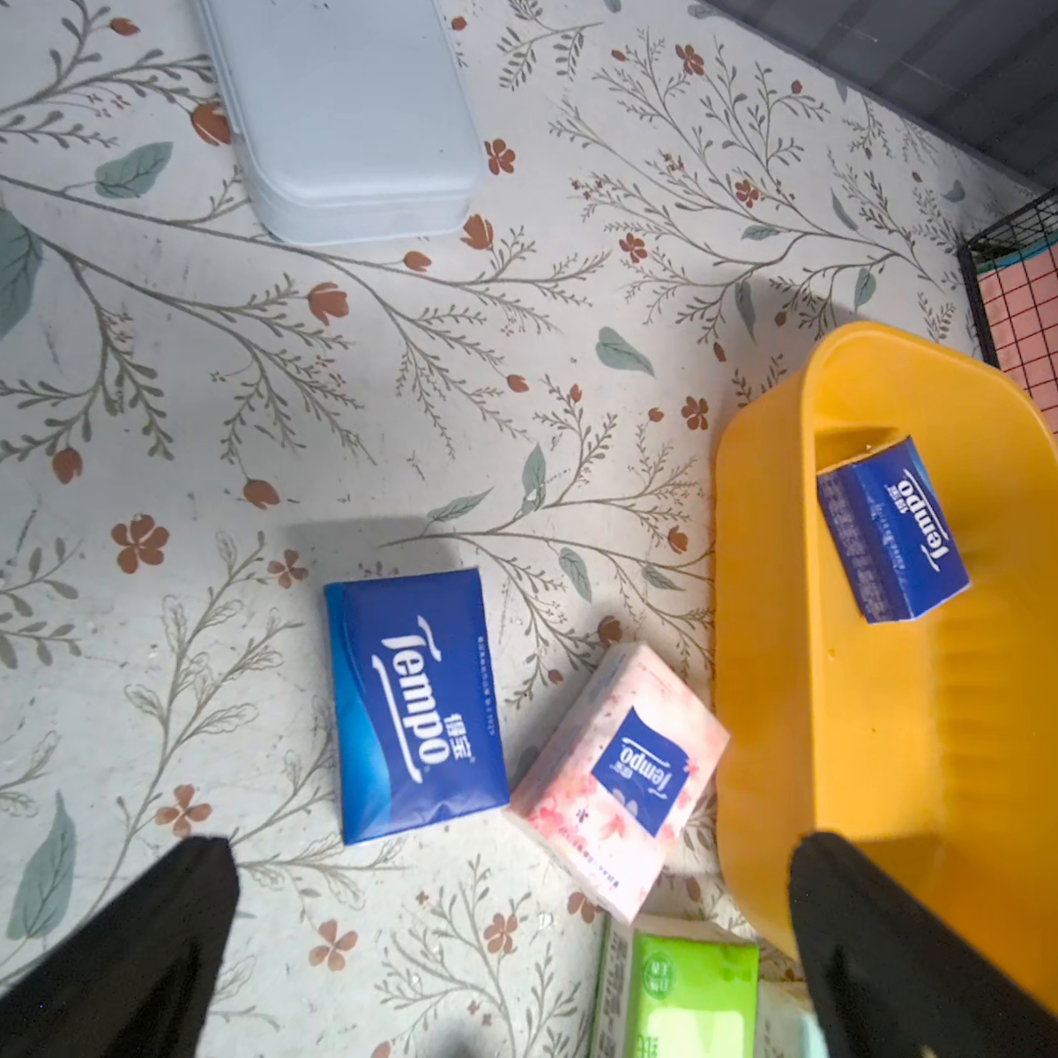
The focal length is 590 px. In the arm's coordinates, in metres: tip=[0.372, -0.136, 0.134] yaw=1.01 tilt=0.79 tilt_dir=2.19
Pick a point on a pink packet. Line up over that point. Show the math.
Pink packet: pixel (612, 787)
Spot straight below the gripper: (392, 782)
Offset right in the image ≈ 0.076 m
Offset up in the image ≈ -0.004 m
Image right, in the arm's axes = (cos(yaw), sin(yaw)) = (cos(1.01), sin(1.01)) = (0.532, 0.847)
Image up, in the arm's axes = (-sin(yaw), cos(yaw)) = (-0.847, 0.532)
Move = offset right × image right + offset up × image up = 0.076 × (0.532, 0.847) + (-0.004) × (-0.847, 0.532) = (0.044, 0.062) m
Target = tip + move = (0.372, -0.136) + (0.044, 0.062) = (0.416, -0.074) m
Distance to move = √(0.044² + 0.062²) = 0.076 m
Lined up before the move (within 0.02 m)? 0.076 ≥ 0.02, so no
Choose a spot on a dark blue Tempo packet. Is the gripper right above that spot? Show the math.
Dark blue Tempo packet: pixel (406, 626)
Spot straight below the gripper: (392, 782)
Offset right in the image ≈ 0.003 m
Offset up in the image ≈ 0.044 m
Image right, in the arm's axes = (cos(yaw), sin(yaw)) = (cos(1.01), sin(1.01)) = (0.532, 0.847)
Image up, in the arm's axes = (-sin(yaw), cos(yaw)) = (-0.847, 0.532)
Move = offset right × image right + offset up × image up = 0.003 × (0.532, 0.847) + 0.044 × (-0.847, 0.532) = (-0.036, 0.026) m
Target = tip + move = (0.372, -0.136) + (-0.036, 0.026) = (0.336, -0.110) m
Distance to move = √((-0.036)² + 0.026²) = 0.044 m
Lined up (within 0.02 m)? 0.044 ≥ 0.02, so no
